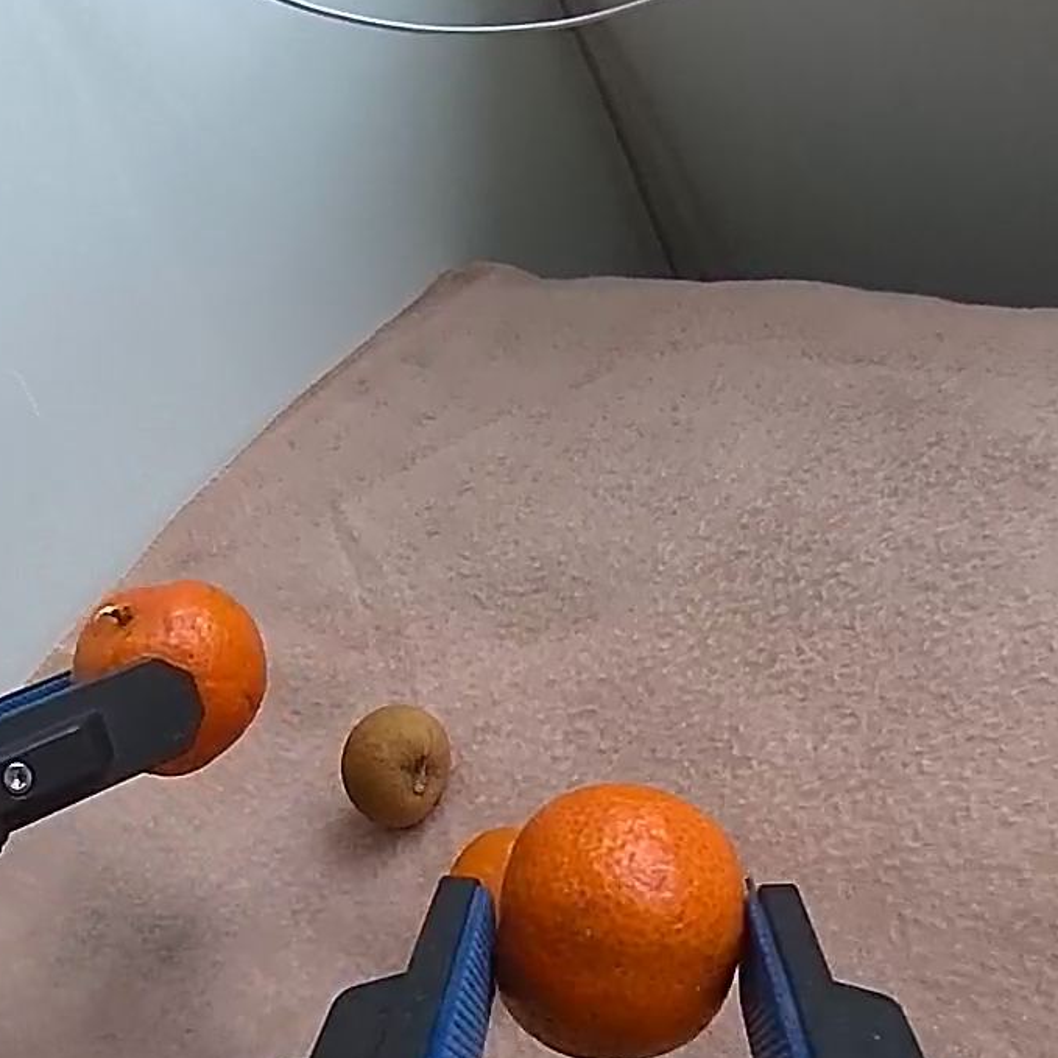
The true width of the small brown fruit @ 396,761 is 2.5 centimetres.
